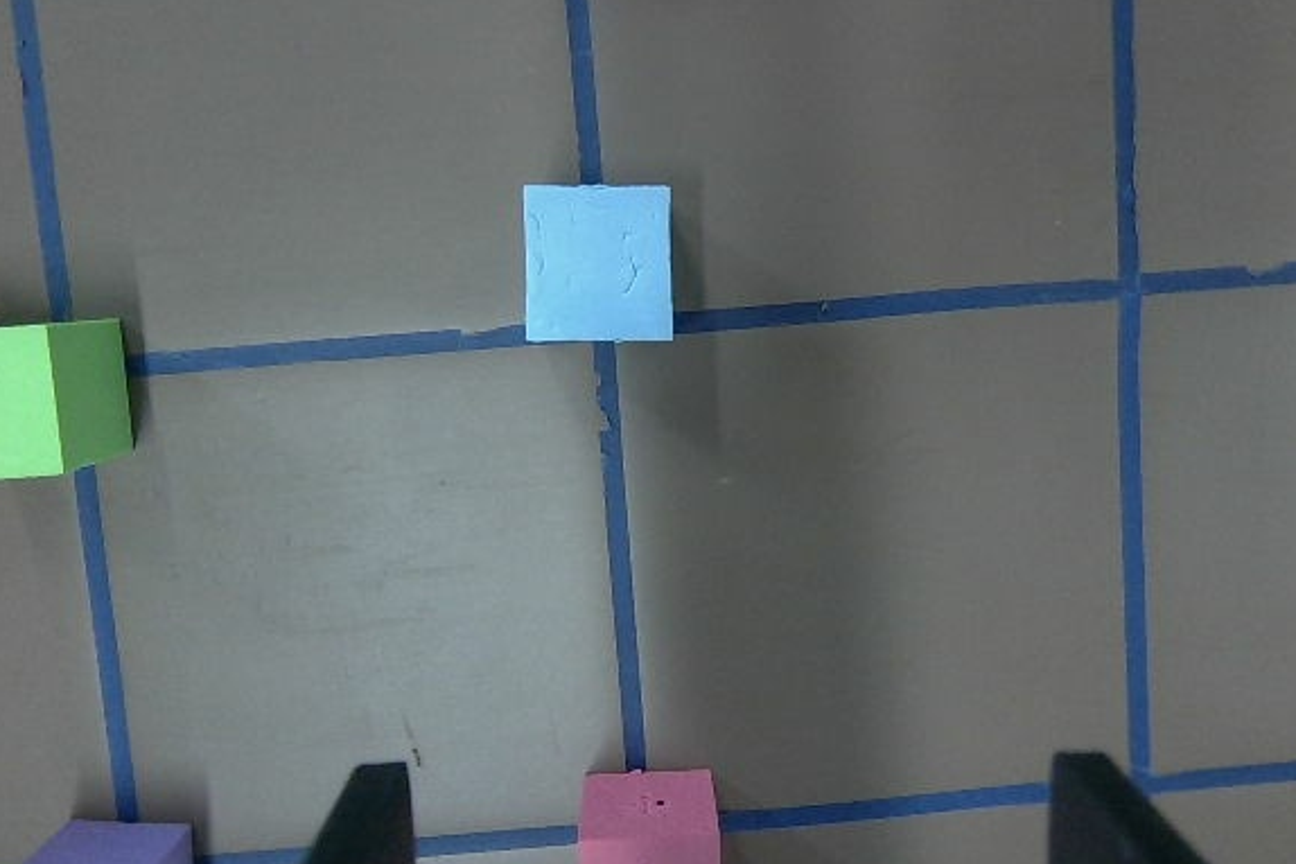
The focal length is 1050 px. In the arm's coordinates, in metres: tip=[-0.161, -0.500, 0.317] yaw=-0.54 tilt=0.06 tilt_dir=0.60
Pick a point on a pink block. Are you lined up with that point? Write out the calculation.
Pink block: pixel (649, 842)
Going straight down, the gripper lands at: (657, 491)
Offset right in the image ≈ -0.008 m
Offset up in the image ≈ -0.140 m
Image right, in the arm's axes = (cos(yaw), sin(yaw)) = (cos(-0.54), sin(-0.54)) = (0.858, -0.514)
Image up, in the arm's axes = (-sin(yaw), cos(yaw)) = (0.514, 0.858)
Move = offset right × image right + offset up × image up = -0.008 × (0.858, -0.514) + (-0.140) × (0.514, 0.858) = (-0.079, -0.116) m
New position = tip + move = (-0.161, -0.500) + (-0.079, -0.116) = (-0.240, -0.616) m
Distance to move = √((-0.079)² + (-0.116)²) = 0.140 m
Lined up (within 0.02 m)? 0.140 ≥ 0.02, so no
